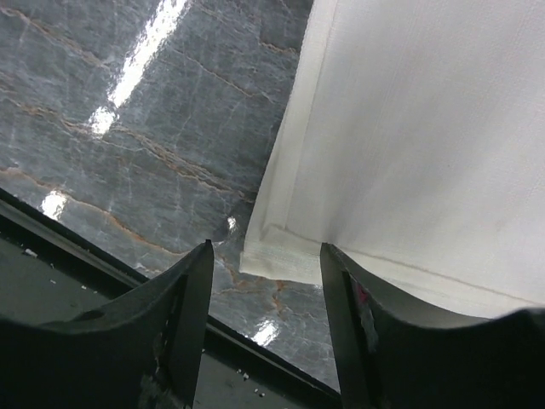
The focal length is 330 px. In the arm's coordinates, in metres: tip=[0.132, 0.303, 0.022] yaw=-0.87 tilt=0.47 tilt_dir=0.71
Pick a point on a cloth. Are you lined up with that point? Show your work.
Cloth: at (407, 161)
Spot straight below the gripper: (267, 239)
Offset right in the picture ≈ 0.061 m
Offset up in the picture ≈ 0.038 m
Picture right, in the arm's axes = (cos(yaw), sin(yaw)) = (cos(-0.87), sin(-0.87)) = (0.645, -0.764)
Picture up, in the arm's axes = (-sin(yaw), cos(yaw)) = (0.764, 0.645)
Move = offset right × picture right + offset up × picture up = 0.061 × (0.645, -0.764) + 0.038 × (0.764, 0.645) = (0.068, -0.022) m
New position = tip + move = (0.132, 0.303) + (0.068, -0.022) = (0.200, 0.281) m
Length of the move = √(0.068² + (-0.022)²) = 0.071 m
Lined up (within 0.02 m)? 0.071 ≥ 0.02, so no
